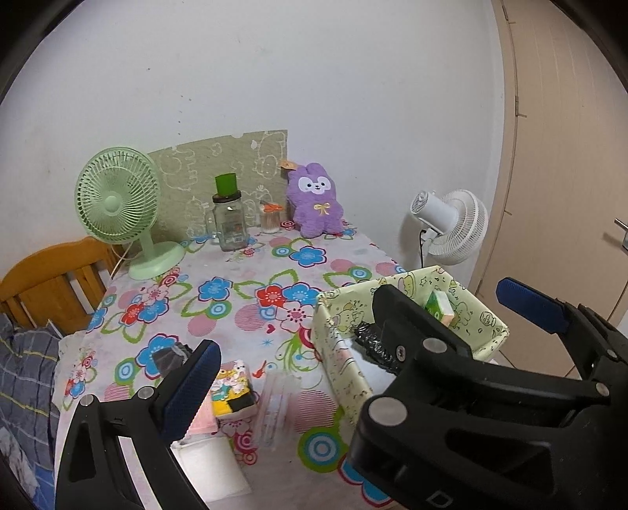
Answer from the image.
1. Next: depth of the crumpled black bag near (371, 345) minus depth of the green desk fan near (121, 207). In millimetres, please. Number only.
-61
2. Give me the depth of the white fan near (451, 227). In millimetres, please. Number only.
718
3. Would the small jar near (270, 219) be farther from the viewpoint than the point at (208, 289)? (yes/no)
yes
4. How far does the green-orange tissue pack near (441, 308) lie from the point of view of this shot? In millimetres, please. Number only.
275
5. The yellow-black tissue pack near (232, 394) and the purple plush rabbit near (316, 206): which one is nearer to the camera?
yellow-black tissue pack
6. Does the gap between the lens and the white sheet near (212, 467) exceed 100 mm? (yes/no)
yes
